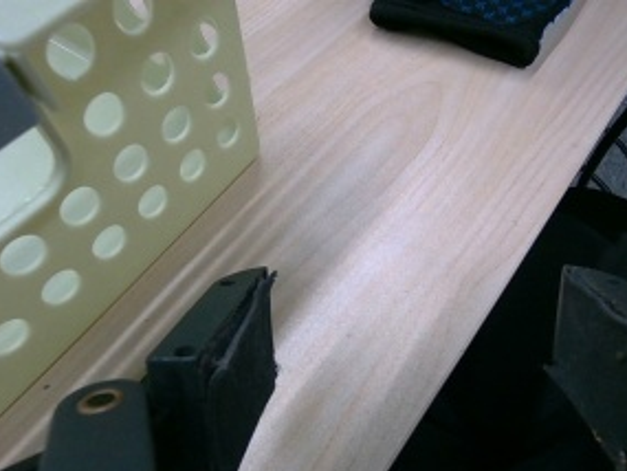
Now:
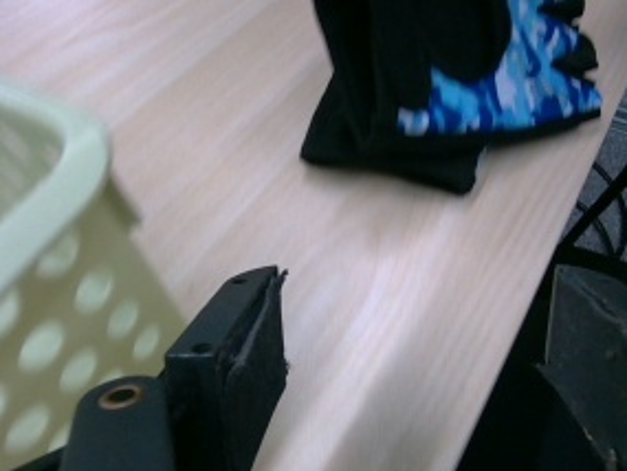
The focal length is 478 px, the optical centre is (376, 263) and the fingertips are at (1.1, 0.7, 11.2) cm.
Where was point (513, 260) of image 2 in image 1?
[569, 125]
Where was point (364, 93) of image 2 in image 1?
out of view
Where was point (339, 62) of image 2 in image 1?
out of view
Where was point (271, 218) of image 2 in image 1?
[336, 70]
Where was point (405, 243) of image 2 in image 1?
[466, 100]
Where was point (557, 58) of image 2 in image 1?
out of view
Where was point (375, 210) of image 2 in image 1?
[439, 70]
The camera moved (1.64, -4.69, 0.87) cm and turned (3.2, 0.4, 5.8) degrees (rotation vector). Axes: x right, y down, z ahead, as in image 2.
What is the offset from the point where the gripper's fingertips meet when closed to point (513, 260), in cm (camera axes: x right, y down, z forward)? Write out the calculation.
Match in image 1: (569, 125)
Lens distortion: small
With the camera's turn undone = (569, 125) rotated by (-3.2, -0.4, -5.8) degrees = (549, 136)
Parallax in y = 136 - 260 = -124 px
Pixels from centre = 136 - 263 = -127 px
Depth = (focal length * move down - pixels from centre * move ahead) / parallax = (478 * (-4.69) - (-127) * 0.87) / (-124) = (-2241.82 - (-110.49)) / (-124) = -2131.33 / (-124) = 17.2 cm
Right of the camera = (x - centre x) * depth / focal length = (513 - 376) * 17.2 / 478 = 4.9 cm
Down from the camera = (y - centre y) * depth / focal length = (260 - 263) * 17.2 / 478 = -0.1 cm
Offset = (right, down, depth) - fingertips = (4.9, -0.1, 17.2) - (1.1, 0.7, 11.2) = (3.8, -0.8, 6.0) cm
Between the fingers? no
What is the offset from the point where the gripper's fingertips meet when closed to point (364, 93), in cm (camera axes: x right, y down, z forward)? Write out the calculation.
Match in image 1: out of view, so can't triangulate
Estimated depth ≈ 16.7 cm
Right of the camera = (x - centre x) * depth / focal length = (364 - 376) * 16.7 / 478 = -0.4 cm
Down from the camera = (y - centre y) * depth / focal length = (93 - 263) * 16.7 / 478 = -5.9 cm
Offset = (right, down, depth) - fingertips = (-0.4, -5.9, 16.7) - (1.1, 0.7, 11.2) = (-1.5, -6.6, 5.5) cm
Between the fingers? no
